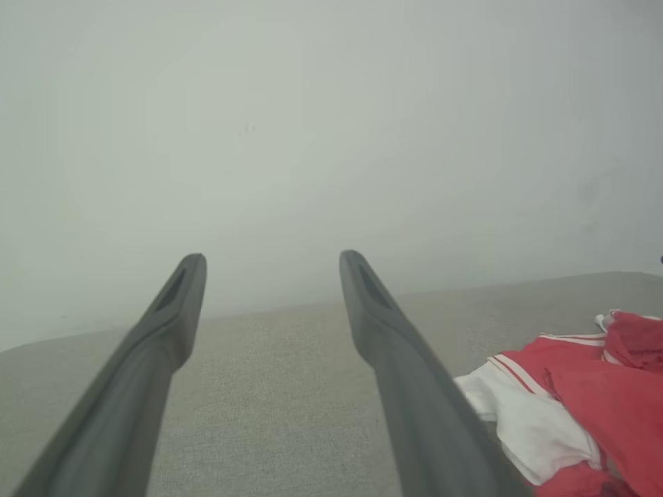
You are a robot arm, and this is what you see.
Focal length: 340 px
1. Work out how far pixel column 342, row 425 is from the camera's viewpoint. Give it in m. Reply in plain English.
Roughly 0.296 m.
2. Now determine: pixel column 542, row 457 or pixel column 133, row 118, which is farther from the camera? Reply in plain English.
That would be pixel column 133, row 118.
3. pixel column 42, row 47 vs pixel column 414, row 194, which is further away
Reply in plain English.
That's pixel column 414, row 194.
4. Let me know the depth of pixel column 403, row 364. Give it in m. Reply in plain English.
Close to 0.070 m.
